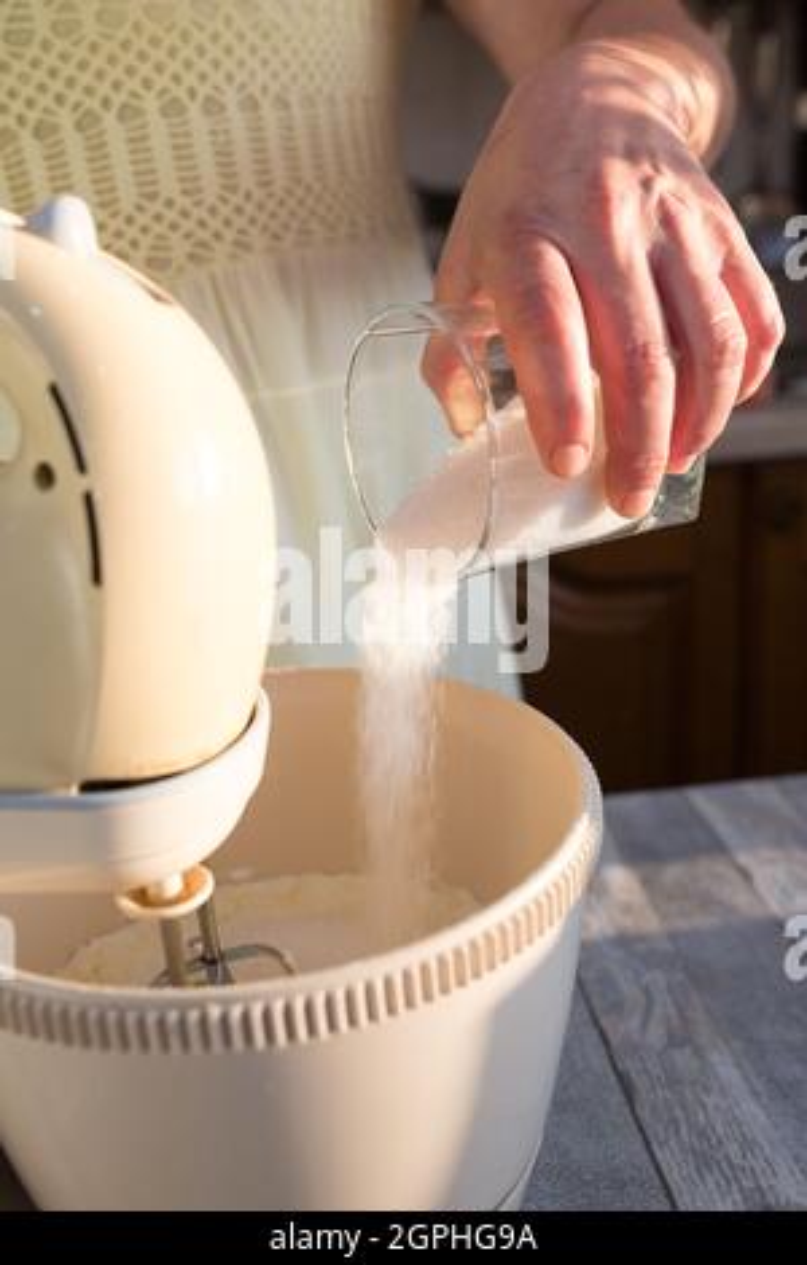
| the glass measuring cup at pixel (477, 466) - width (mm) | 60 |
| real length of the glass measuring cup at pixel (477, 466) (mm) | 95 |
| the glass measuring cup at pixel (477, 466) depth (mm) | 595 |
